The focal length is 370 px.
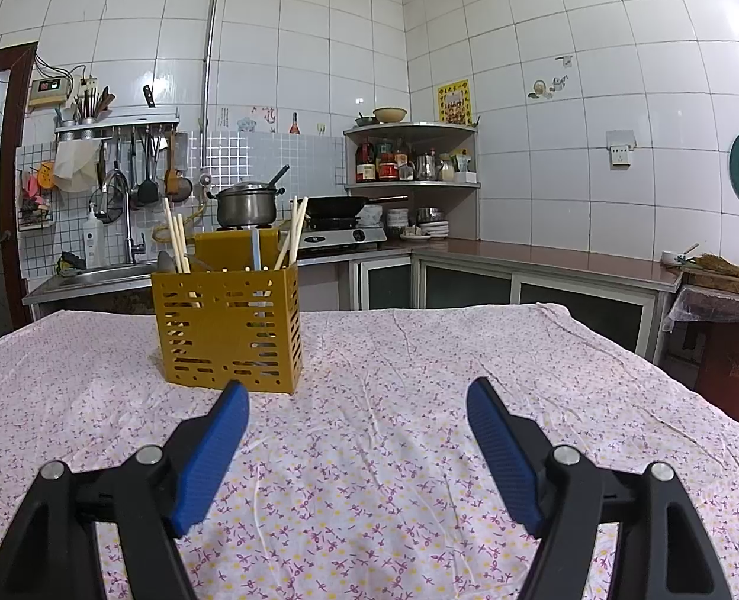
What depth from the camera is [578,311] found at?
1.082 metres

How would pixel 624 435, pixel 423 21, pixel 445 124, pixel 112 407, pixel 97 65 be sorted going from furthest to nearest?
1. pixel 423 21
2. pixel 445 124
3. pixel 97 65
4. pixel 112 407
5. pixel 624 435

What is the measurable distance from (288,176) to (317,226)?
1.460ft

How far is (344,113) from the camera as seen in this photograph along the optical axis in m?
1.969

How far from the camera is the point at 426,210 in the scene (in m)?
2.106

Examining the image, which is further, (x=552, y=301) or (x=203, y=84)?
(x=203, y=84)

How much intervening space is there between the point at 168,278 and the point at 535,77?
1.951 meters

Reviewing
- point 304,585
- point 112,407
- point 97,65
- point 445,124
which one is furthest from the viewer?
point 445,124

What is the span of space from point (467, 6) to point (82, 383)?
253.3 centimetres

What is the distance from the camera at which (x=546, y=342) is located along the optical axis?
487 millimetres

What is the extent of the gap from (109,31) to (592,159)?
2423mm

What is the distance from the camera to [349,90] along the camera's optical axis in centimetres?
195.4

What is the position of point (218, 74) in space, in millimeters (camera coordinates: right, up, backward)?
(-757, 1133, -1468)

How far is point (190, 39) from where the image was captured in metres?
1.326

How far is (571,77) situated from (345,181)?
1.409 metres

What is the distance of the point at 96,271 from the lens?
1.187m

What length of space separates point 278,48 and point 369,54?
2.135 ft

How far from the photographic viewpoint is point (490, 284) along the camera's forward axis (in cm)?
136.3

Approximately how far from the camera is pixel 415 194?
2203 millimetres

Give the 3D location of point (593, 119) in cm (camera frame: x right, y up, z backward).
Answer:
(107.1, 83.5, -132.7)

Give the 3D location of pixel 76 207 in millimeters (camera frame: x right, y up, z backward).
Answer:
(-1316, 403, -1206)

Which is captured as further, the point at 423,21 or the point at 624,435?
the point at 423,21

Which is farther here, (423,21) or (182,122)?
(423,21)
